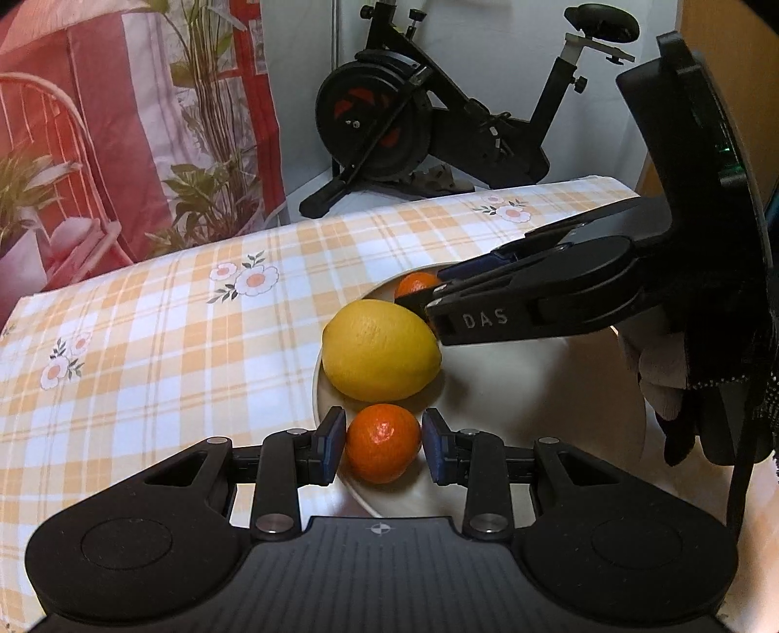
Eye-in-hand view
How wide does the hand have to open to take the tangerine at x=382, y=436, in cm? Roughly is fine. 3 centimeters wide.
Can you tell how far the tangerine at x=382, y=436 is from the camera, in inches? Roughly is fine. Close to 6 inches.
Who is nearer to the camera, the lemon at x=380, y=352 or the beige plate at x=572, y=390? Closer: the lemon
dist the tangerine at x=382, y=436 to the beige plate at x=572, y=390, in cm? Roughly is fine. Best guess: 14 centimeters.
